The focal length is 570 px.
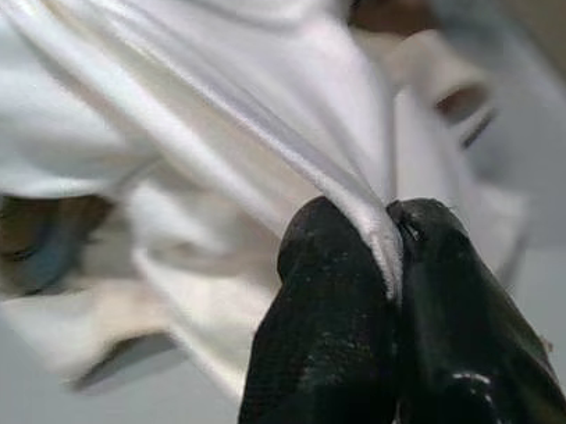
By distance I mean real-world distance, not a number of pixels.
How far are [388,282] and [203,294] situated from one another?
0.479 ft

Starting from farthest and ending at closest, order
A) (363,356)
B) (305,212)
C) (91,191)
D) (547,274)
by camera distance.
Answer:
(91,191)
(547,274)
(305,212)
(363,356)

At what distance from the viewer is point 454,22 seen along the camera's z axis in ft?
0.689

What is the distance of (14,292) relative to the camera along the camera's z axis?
28.1 centimetres

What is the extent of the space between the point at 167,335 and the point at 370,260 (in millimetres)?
202

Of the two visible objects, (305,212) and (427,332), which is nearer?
(427,332)

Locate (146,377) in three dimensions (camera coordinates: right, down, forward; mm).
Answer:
(-57, 69, 247)

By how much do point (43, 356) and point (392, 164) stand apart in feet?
0.794

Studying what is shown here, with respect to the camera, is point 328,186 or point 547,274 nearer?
point 328,186

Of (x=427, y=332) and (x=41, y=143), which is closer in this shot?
(x=427, y=332)

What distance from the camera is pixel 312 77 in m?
0.141

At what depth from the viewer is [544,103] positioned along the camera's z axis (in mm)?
175

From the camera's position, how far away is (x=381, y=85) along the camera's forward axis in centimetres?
13.7

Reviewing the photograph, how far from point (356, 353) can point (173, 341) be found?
0.198 metres

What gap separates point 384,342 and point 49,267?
0.784 feet

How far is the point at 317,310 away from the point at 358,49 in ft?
0.333

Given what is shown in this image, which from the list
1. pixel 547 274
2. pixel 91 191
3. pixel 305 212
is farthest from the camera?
pixel 91 191

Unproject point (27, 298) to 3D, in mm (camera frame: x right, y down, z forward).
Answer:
(-123, 41, 285)

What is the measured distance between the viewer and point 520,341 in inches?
2.47

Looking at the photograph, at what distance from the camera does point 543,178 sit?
6.52 inches

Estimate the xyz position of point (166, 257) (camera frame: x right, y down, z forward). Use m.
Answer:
(-0.042, 0.016, 0.208)

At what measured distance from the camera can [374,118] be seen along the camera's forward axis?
12.8cm

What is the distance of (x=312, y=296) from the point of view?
67 millimetres
